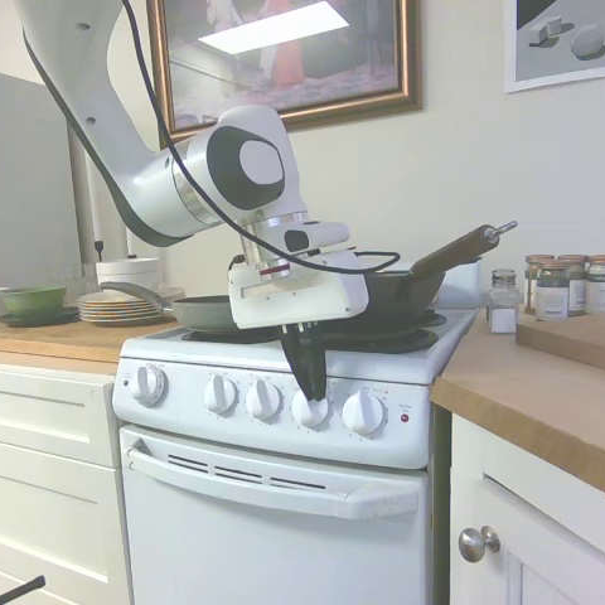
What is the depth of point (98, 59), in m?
0.481
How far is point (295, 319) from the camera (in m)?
0.589
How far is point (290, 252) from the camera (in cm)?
54.8
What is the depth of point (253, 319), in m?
0.639
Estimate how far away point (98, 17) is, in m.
0.422
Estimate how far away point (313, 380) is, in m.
0.600
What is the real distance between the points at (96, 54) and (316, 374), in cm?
40.8
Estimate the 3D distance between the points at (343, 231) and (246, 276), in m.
0.144
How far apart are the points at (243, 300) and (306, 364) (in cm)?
11.8
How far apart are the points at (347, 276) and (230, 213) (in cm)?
13.9
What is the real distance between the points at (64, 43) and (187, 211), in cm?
17.6
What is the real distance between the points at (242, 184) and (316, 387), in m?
0.262
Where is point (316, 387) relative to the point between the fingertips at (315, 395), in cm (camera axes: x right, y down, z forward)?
0.1, -1.2, -1.3
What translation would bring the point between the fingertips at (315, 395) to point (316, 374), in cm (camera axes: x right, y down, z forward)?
0.0, -2.7, -1.5
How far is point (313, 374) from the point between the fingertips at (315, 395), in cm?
3.4
